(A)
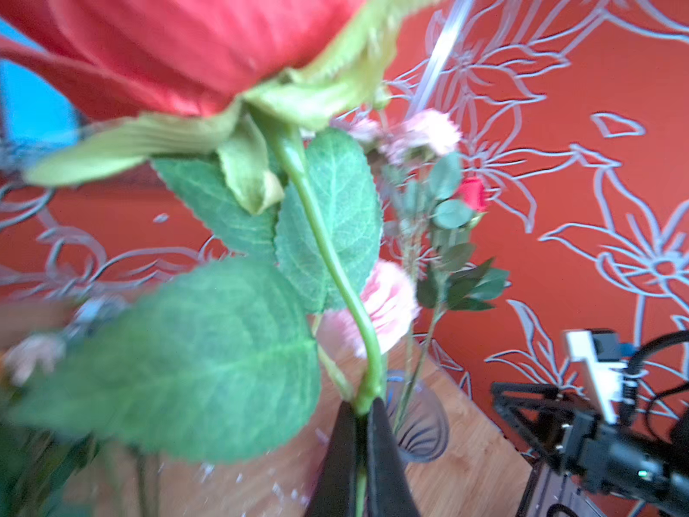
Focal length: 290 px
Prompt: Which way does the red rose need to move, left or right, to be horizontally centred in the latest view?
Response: left

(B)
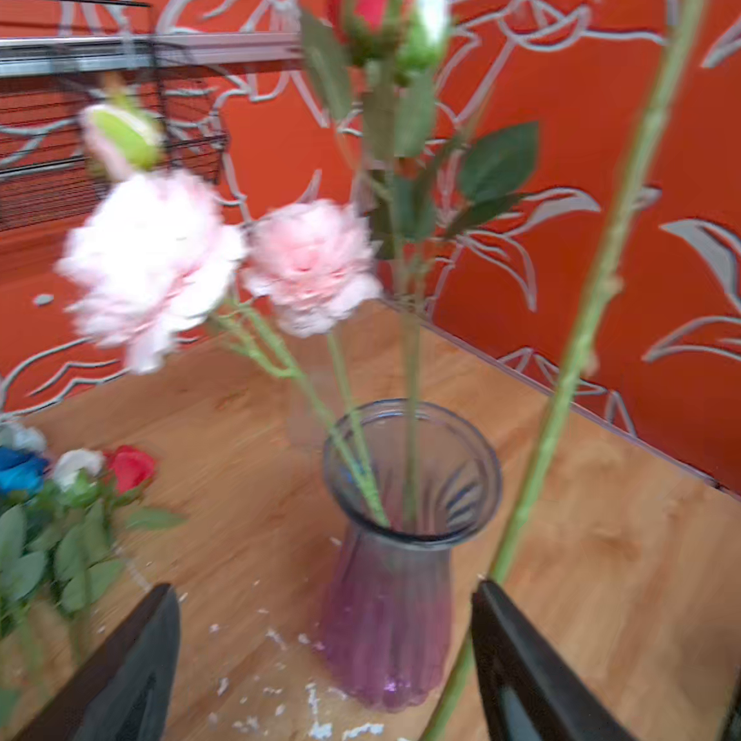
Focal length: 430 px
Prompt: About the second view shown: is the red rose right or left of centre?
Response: left

